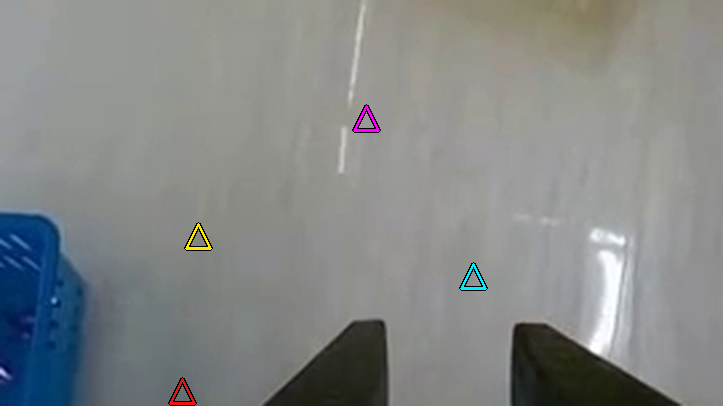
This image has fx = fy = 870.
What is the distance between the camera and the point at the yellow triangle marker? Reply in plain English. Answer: Relative to the camera, the point at the yellow triangle marker sits at a depth of 333 millimetres.
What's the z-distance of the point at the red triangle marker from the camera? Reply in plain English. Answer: The distance from the camera to the point at the red triangle marker comes out to 322 millimetres.
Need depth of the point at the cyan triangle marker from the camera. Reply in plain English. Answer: The estimated depth of the point at the cyan triangle marker from the camera is 322 millimetres.
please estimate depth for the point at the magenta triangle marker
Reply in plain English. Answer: The point at the magenta triangle marker has a depth from the camera of 337 millimetres.
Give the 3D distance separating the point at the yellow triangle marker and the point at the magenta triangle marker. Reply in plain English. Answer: The 3D distance between the point at the yellow triangle marker and the point at the magenta triangle marker comes to 79 millimetres.
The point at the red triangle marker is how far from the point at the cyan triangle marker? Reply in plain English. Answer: Going straight from the point at the cyan triangle marker to the point at the red triangle marker covers 116 millimetres.
